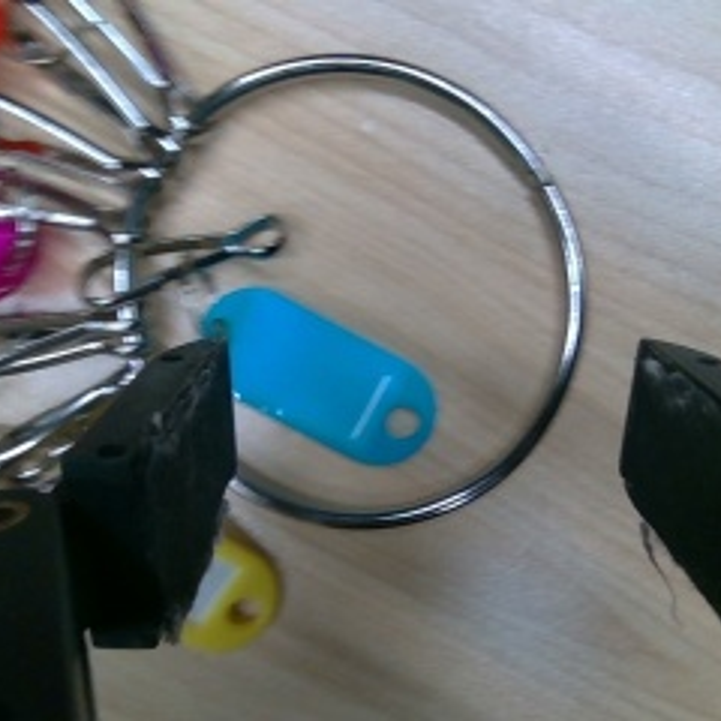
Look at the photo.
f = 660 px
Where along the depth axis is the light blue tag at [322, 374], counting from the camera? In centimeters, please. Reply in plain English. In camera coordinates, the light blue tag at [322, 374] has a depth of 12.4 cm.
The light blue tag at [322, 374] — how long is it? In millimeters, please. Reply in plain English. The physical length of the light blue tag at [322, 374] comes to roughly 48 mm.
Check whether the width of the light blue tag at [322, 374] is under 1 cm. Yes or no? No
